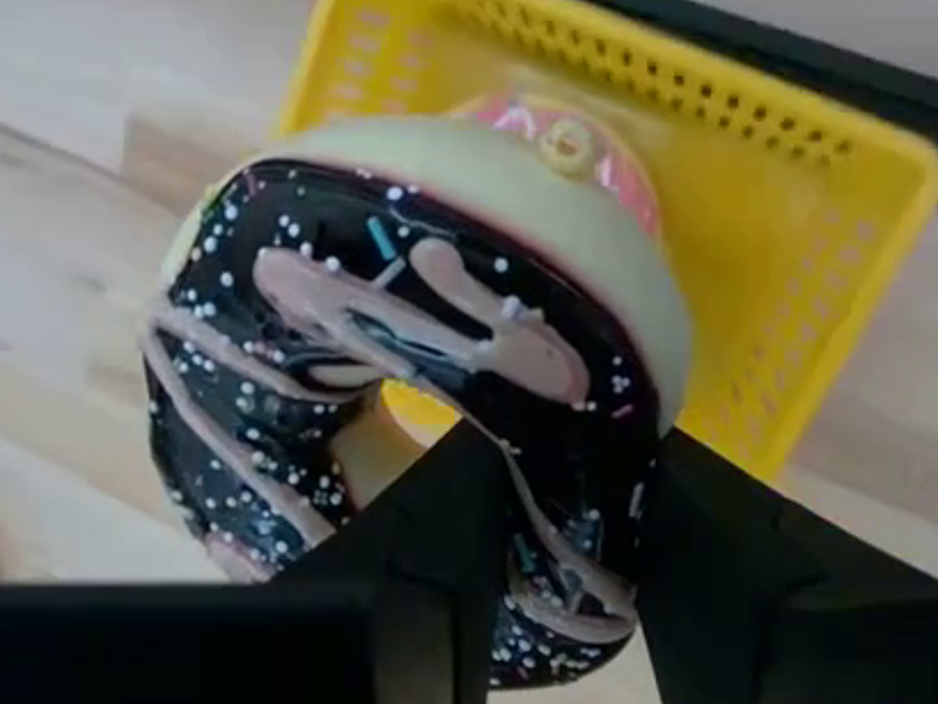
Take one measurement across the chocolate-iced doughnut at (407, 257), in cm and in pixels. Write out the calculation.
Real span ≈ 6.6 cm
Edge pixels: (169, 271), (649, 472)
Apparent span = √((649 − 169)² + (472 − 271)²) = 520 px
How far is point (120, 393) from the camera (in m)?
0.301
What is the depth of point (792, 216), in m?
0.215
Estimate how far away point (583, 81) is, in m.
0.223
